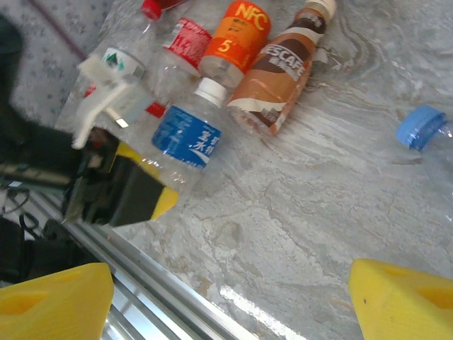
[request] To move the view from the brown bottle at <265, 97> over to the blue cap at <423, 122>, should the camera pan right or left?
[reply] Right
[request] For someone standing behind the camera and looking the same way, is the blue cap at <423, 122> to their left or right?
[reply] Right
